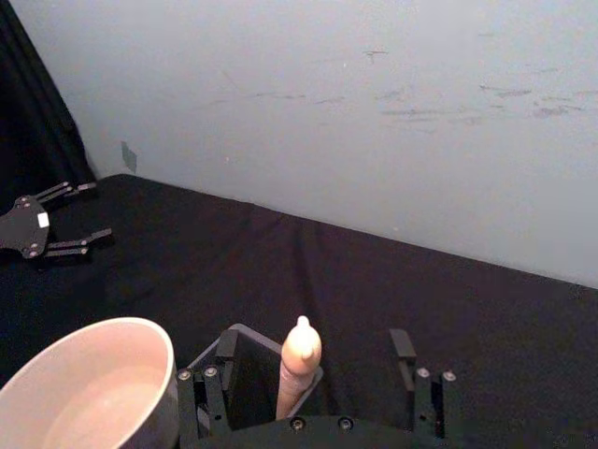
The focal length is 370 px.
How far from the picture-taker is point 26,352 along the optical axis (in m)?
0.394

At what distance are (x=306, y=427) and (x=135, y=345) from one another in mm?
256

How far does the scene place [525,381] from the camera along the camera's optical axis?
0.913 feet

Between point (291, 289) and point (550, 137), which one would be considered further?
point (291, 289)

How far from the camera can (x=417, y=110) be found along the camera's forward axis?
36.7cm

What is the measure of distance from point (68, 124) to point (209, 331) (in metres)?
0.752

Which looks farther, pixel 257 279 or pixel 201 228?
pixel 201 228

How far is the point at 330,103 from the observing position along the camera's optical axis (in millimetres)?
424

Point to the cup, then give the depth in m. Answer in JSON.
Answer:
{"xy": [89, 394], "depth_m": 0.305}

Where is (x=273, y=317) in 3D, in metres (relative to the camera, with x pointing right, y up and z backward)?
(-0.024, -0.095, -0.378)

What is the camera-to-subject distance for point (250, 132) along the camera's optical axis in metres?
0.528

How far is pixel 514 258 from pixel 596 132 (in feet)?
0.472

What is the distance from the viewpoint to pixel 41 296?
0.481 metres

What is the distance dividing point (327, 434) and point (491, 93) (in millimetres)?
325

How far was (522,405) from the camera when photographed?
0.264m

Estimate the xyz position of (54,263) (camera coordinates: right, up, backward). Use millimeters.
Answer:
(-231, -37, -347)

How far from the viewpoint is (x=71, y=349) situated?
300 millimetres

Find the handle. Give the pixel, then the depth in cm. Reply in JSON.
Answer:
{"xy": [299, 359], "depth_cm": 15.1}

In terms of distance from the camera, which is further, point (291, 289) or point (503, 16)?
point (291, 289)
